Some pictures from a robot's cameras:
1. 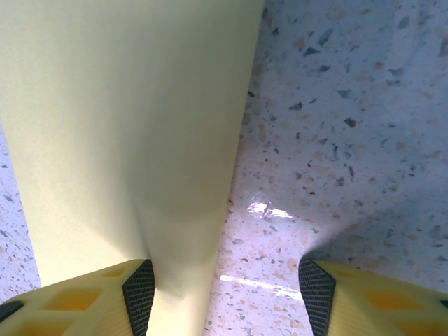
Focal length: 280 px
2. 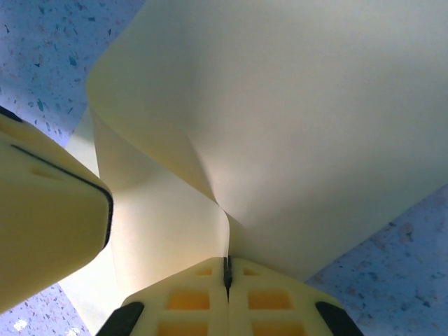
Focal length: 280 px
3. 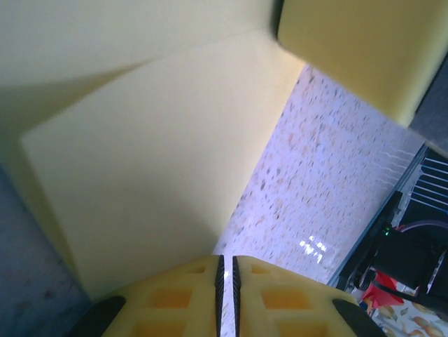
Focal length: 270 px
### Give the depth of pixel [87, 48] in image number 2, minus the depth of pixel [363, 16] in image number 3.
0.044 m.

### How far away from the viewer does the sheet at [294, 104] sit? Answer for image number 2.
0.077 m.

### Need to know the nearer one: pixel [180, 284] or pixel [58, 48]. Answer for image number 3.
Pixel [58, 48].

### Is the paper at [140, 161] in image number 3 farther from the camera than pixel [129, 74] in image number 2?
No.

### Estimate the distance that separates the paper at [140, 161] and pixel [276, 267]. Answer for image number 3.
0.049 m.

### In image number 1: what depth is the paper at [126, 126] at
0.086 m.

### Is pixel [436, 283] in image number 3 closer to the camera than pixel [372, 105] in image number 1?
No.

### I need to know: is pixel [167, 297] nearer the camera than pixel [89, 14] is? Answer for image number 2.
Yes.

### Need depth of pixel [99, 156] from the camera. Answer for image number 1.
0.094 m.

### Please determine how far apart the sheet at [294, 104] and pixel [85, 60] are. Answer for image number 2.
0.079 m.

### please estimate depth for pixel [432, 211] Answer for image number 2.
0.069 m.

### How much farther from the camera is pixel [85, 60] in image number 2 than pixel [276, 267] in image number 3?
0.023 m.

